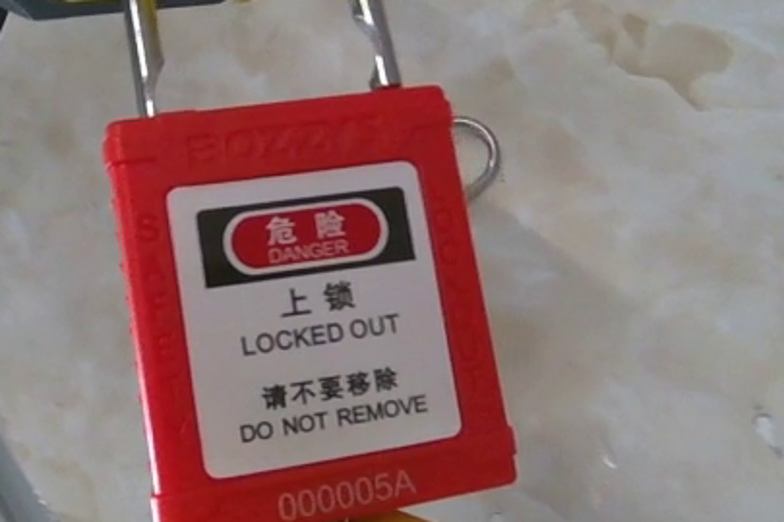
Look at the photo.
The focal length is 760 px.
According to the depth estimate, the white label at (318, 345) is 0.08 metres from the camera.
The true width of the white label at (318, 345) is 0.03 metres.
